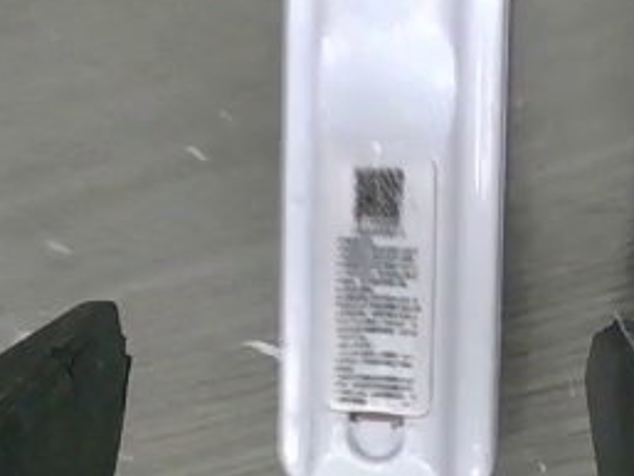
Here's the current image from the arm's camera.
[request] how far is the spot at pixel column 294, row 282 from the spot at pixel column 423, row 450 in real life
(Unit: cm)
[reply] 4.6cm
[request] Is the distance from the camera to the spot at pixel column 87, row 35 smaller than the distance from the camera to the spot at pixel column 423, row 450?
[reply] no
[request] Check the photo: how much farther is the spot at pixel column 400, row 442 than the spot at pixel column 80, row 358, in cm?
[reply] 10.0cm
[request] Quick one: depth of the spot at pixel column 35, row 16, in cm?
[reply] 27.1cm
